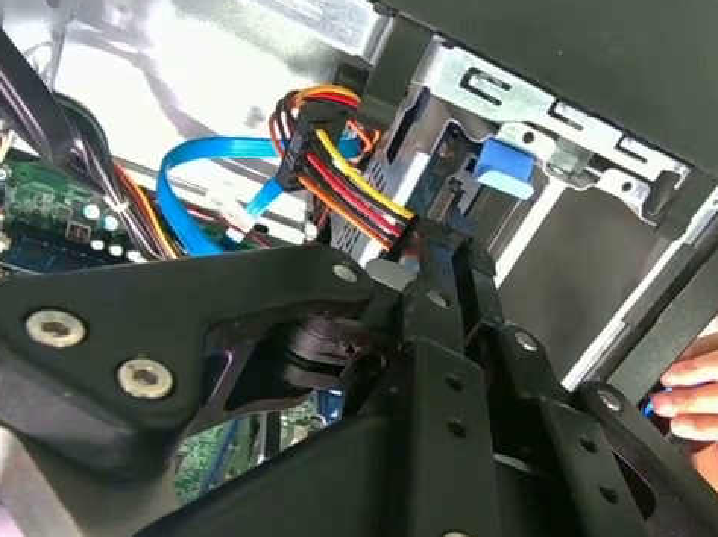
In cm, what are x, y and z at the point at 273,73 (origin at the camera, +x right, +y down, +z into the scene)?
(-4.1, -9.6, 30.6)

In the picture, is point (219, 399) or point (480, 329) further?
point (480, 329)

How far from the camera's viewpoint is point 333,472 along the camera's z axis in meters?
0.075

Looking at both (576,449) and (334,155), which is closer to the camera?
(576,449)

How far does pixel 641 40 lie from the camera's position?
13.7 centimetres

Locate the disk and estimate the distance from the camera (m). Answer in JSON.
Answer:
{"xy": [504, 163], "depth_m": 0.166}

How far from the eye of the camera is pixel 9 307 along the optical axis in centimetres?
7.0

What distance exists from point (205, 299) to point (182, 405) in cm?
2.1

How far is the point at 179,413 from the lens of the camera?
0.225 ft

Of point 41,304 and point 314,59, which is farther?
point 314,59

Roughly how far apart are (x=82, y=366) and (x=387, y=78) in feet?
0.325

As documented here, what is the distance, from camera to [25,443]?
67mm

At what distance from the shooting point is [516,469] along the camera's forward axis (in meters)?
0.088

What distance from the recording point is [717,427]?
0.382m

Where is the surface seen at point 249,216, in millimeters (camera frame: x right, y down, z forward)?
(-47, -23, 270)

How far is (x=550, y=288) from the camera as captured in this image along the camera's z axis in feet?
0.856

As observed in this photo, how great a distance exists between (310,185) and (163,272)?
0.088m

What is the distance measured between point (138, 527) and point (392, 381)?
42 mm
